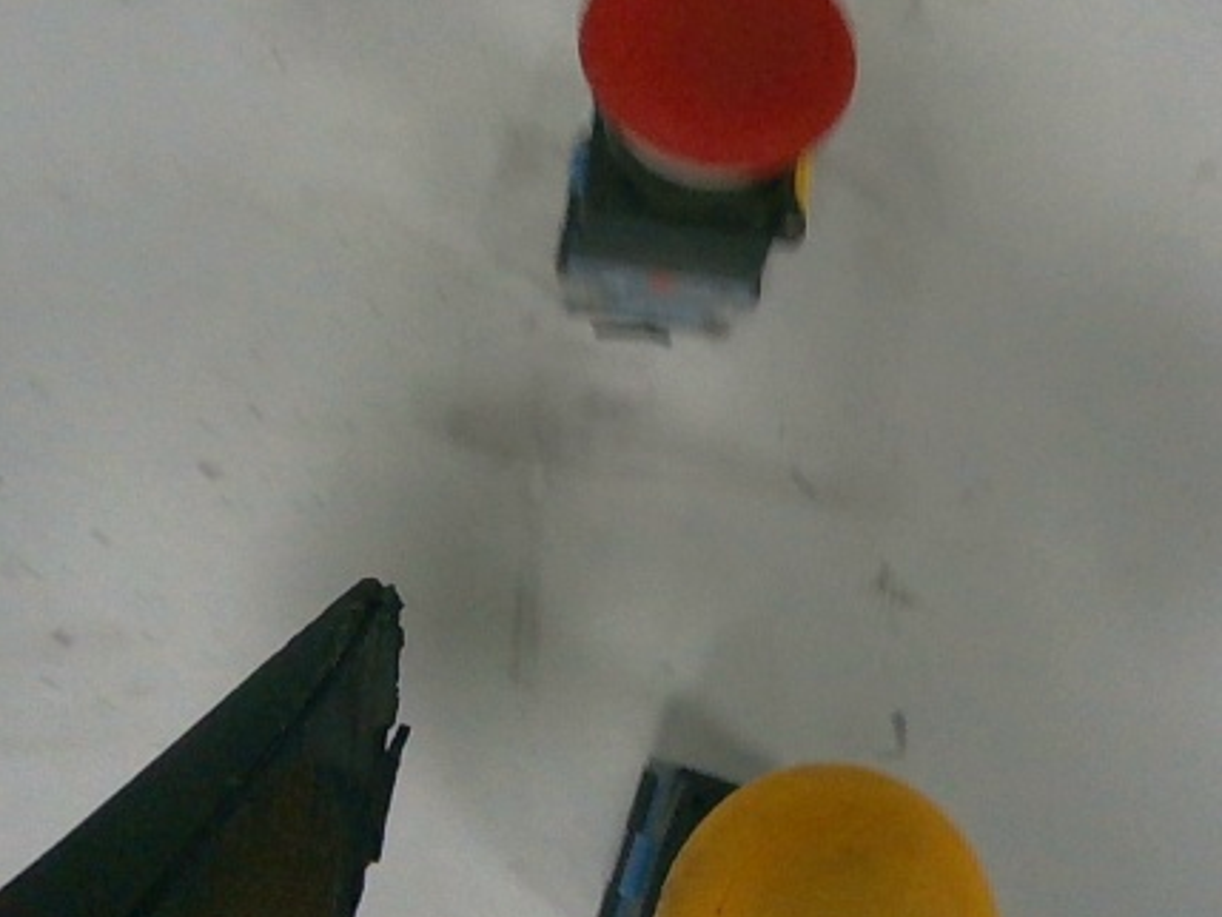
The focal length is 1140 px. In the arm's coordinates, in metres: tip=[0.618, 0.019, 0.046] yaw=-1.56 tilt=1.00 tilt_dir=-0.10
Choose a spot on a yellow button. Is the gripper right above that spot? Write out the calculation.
Yellow button: at (813, 887)
Going straight down, the gripper lands at: (665, 729)
Offset right in the picture ≈ 0.007 m
Offset up in the picture ≈ -0.024 m
Picture right, in the arm's axes = (cos(yaw), sin(yaw)) = (cos(-1.56), sin(-1.56)) = (0.011, -1.000)
Picture up, in the arm's axes = (-sin(yaw), cos(yaw)) = (1.000, 0.011)
Move = offset right × picture right + offset up × picture up = 0.007 × (0.011, -1.000) + (-0.024) × (1.000, 0.011) = (-0.024, -0.007) m
New position = tip + move = (0.618, 0.019) + (-0.024, -0.007) = (0.594, 0.012) m
Distance to move = √((-0.024)² + (-0.007)²) = 0.025 m
Lined up (within 0.02 m)? 0.025 ≥ 0.02, so no
